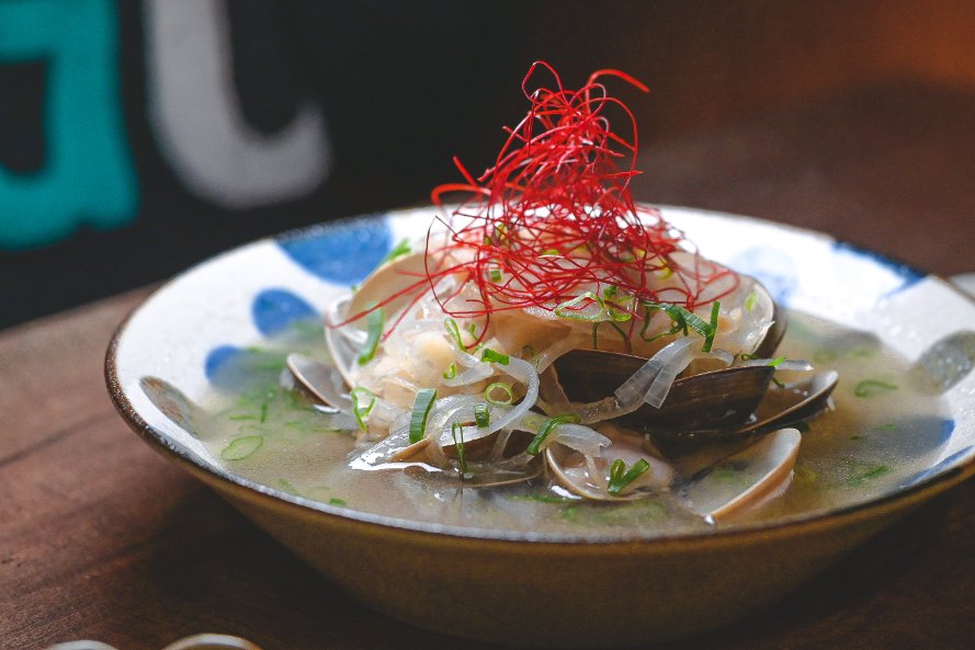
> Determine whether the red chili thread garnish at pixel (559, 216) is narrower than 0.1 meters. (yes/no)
Yes.
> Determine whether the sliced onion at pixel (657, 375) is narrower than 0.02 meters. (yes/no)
Yes.
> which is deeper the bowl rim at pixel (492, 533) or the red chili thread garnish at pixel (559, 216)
The red chili thread garnish.
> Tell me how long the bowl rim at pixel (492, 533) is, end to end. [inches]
7.2 inches.
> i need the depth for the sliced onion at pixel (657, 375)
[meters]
0.385 meters.
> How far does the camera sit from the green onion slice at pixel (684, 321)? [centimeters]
39.5 centimeters.
